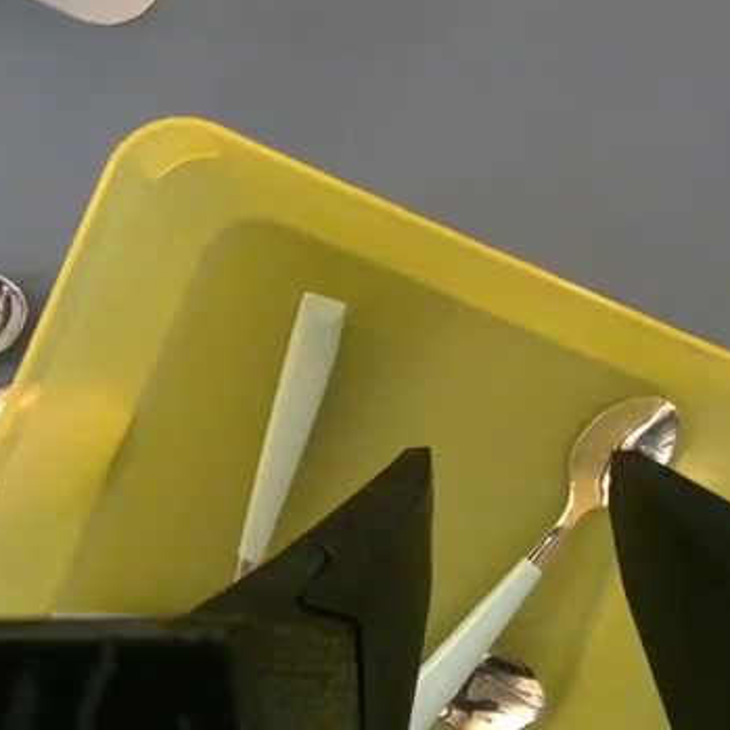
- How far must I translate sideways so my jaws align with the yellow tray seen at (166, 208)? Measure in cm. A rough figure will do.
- Close to 9 cm left.
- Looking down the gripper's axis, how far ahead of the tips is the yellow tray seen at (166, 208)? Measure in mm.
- I'd say 89 mm.
